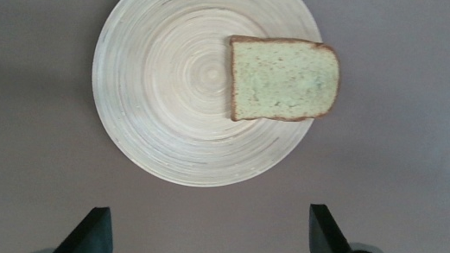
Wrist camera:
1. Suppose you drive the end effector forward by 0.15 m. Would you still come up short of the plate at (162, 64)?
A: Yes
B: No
A: Yes
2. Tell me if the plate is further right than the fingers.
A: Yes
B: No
B: No
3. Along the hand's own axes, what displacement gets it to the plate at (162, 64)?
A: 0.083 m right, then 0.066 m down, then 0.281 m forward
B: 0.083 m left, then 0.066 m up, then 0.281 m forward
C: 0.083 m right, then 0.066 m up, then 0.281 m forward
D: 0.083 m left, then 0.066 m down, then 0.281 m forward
B: 0.083 m left, then 0.066 m up, then 0.281 m forward
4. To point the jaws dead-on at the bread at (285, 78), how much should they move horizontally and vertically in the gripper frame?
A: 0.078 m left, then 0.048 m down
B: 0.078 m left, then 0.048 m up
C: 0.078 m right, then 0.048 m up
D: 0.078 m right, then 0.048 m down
C: 0.078 m right, then 0.048 m up
